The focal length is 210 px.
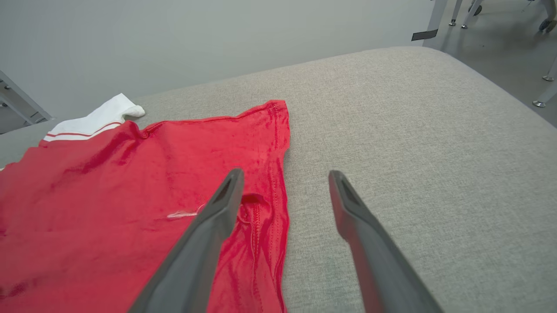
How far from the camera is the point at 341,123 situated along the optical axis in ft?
0.829

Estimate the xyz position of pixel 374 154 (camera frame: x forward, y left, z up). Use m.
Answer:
(0.216, -0.099, 0.000)

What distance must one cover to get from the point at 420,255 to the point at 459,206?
0.059m

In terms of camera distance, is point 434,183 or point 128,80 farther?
point 128,80

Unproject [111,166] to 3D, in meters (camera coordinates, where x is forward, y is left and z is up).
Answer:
(0.250, 0.198, -0.013)

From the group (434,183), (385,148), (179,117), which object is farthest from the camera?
(179,117)

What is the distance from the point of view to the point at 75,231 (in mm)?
201

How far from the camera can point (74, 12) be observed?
0.468 m

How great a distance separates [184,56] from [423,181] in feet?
1.981

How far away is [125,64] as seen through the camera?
1.869 feet

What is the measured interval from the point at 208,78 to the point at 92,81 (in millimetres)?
339

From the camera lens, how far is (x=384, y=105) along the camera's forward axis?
26.5 centimetres

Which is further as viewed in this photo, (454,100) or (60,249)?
(454,100)

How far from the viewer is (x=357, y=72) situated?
1.086 ft

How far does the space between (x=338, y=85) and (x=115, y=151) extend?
0.312m

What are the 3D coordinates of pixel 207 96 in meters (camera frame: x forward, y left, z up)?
(0.355, 0.117, 0.098)

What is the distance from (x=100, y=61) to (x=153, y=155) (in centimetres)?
51.4

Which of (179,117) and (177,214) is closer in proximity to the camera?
(177,214)

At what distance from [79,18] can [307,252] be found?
2.326ft

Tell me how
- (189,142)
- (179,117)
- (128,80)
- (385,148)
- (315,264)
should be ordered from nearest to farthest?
(315,264), (385,148), (189,142), (179,117), (128,80)

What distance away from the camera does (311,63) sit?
395 mm

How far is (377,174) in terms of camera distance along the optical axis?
20.1cm

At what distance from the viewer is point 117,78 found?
59.7 centimetres
